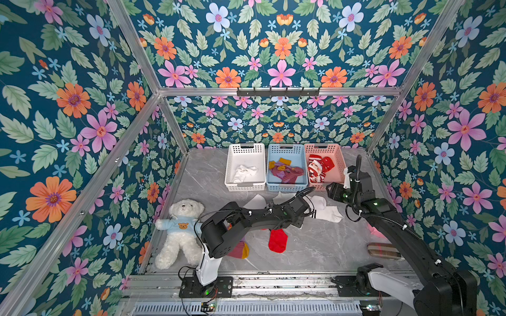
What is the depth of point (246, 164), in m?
1.134
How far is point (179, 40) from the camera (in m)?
0.785
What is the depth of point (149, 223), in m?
0.915
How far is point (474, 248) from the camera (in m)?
0.645
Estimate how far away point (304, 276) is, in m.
0.784
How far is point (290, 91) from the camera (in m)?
0.936
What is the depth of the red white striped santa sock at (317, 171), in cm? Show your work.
Actual size ~ 12.1 cm
Edges: (317, 160), (317, 182)
Size in the image = 182 - 160 = 22 px
Focal length ~ 190 px
Depth = focal length * actual size / size in the image = 190 * 12.1 / 22 = 104.5 cm
